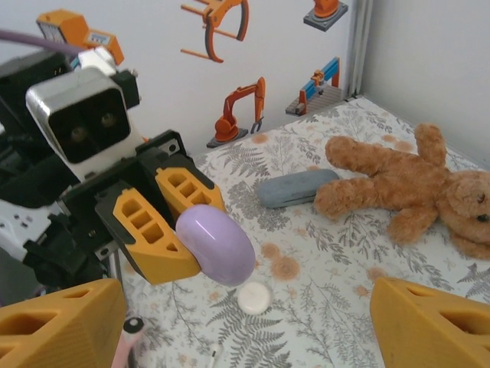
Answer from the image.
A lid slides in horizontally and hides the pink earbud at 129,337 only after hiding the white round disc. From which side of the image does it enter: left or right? Right.
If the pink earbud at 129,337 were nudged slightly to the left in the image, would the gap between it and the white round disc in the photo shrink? No.
